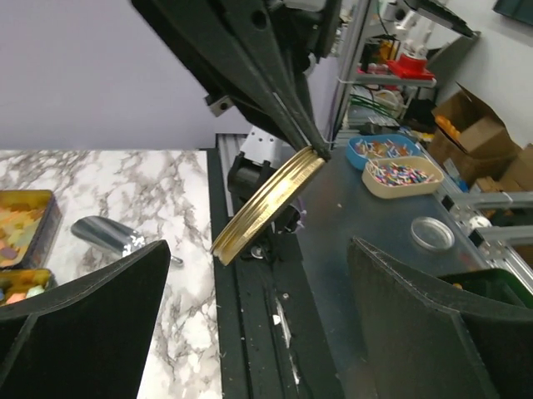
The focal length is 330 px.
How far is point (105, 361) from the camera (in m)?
0.09
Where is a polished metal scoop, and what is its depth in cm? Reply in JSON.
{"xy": [104, 233], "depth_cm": 52.1}
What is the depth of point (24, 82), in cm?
66.6
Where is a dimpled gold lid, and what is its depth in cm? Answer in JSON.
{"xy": [289, 179], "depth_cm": 16.4}
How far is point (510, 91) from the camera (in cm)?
207.4
